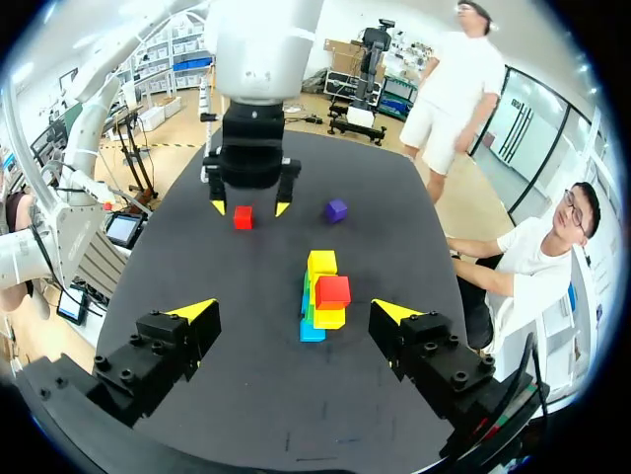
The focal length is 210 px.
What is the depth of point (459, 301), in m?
0.322
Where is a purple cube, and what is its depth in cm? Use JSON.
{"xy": [336, 209], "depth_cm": 39.5}
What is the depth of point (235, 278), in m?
0.314
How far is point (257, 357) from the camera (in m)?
0.245
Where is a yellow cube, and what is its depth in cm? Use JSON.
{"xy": [325, 318], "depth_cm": 21.4}
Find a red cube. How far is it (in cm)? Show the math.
Location: (331, 286)
Edge pixels: (315, 292), (349, 292)
Size in pixels = 349 − 315 = 34 px
Actual size ≈ 3.4 cm
Distance = focal length × actual size / size in pixels = 210 × 3.4 / 34 = 21.0 cm
